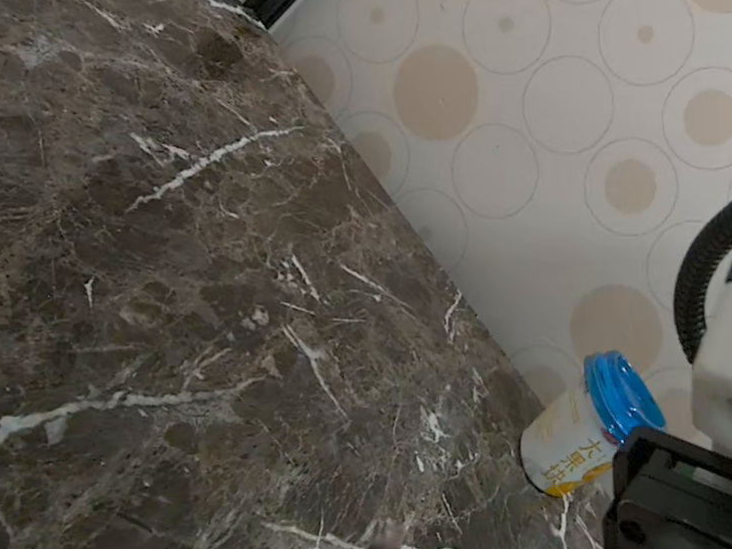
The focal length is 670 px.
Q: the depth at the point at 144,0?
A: ~60.6 centimeters
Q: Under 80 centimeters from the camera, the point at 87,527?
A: yes
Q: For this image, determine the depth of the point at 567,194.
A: ~73.4 centimeters
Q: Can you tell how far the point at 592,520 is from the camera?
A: ~63.6 centimeters
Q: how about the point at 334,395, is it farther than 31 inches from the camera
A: no
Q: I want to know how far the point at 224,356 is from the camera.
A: ~42.2 centimeters
